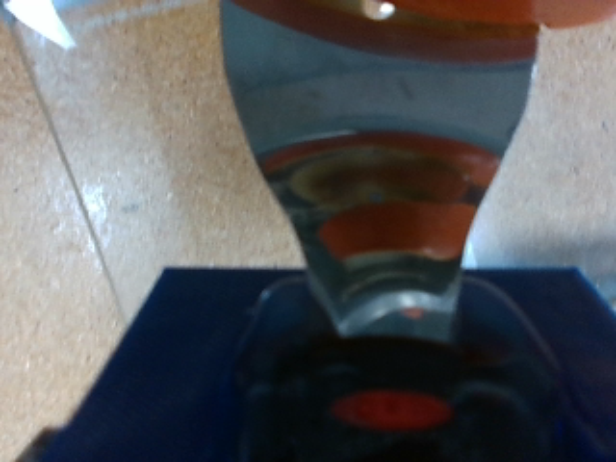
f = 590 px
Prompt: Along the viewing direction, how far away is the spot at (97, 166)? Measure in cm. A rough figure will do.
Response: 23

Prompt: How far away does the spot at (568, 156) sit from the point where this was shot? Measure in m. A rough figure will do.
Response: 0.25

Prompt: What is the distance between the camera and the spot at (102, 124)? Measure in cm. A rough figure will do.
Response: 23

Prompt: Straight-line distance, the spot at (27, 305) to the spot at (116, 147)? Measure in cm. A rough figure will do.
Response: 7

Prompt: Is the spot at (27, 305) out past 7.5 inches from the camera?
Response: Yes.

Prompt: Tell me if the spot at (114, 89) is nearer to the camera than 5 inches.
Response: No.

